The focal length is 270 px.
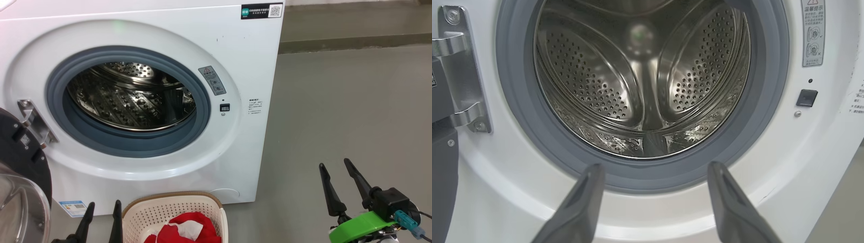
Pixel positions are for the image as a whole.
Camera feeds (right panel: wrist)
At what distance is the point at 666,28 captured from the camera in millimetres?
621

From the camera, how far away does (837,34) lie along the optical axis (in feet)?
0.996

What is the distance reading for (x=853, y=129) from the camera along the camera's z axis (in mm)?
340

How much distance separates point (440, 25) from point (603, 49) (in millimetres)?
402

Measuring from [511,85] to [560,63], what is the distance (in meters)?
0.369

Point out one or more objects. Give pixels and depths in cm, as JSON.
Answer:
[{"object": "drum", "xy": [644, 58], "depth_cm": 67.5}]

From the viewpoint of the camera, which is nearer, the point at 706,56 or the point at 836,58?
the point at 836,58

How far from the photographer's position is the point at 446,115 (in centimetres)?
27.3

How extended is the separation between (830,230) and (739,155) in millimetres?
656

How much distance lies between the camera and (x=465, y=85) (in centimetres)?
30.3

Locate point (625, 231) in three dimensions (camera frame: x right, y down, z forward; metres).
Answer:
(-0.034, 0.179, 0.411)

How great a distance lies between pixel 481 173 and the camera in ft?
1.131

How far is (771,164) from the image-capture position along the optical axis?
37.9 centimetres

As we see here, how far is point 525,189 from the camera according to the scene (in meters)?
0.376

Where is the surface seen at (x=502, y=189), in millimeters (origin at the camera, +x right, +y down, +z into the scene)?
(-200, 95, 359)

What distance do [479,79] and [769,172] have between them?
1.323 ft

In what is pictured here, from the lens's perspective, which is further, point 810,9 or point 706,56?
point 706,56
